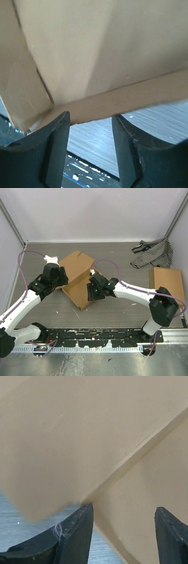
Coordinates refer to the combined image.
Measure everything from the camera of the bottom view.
Along the tool's pointing axis, how far past the tip is the lid seen at (93, 417)? Round it. Answer: The lid seen at (93, 417) is 5 in ahead.
